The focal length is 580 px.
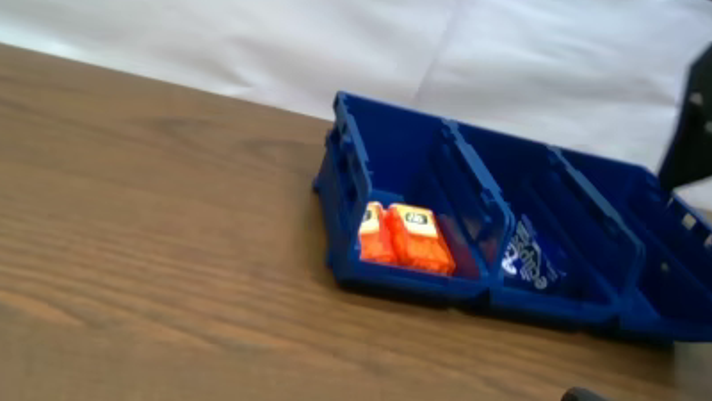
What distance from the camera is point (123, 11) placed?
546mm

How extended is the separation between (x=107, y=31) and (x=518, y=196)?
427 millimetres

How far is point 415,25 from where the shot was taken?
585 mm

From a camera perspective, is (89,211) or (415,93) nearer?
(89,211)

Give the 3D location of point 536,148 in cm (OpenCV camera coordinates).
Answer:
(15.1, -4.4, 52.4)

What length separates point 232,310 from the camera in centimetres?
34.2

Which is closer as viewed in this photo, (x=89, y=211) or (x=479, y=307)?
(x=89, y=211)

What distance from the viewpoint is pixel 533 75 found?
63.6cm

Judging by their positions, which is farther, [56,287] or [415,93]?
[415,93]

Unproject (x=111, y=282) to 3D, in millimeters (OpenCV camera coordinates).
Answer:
(-146, 49, 326)

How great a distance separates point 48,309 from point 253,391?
0.396 feet

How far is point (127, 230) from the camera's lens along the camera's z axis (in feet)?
1.212

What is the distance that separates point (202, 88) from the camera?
594 millimetres

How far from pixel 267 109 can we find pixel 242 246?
0.245 m

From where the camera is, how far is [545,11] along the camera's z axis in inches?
23.62

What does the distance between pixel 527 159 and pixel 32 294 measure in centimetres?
40.9

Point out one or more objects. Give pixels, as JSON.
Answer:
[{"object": "tray", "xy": [525, 227]}]

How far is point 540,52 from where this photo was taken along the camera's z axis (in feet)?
2.044
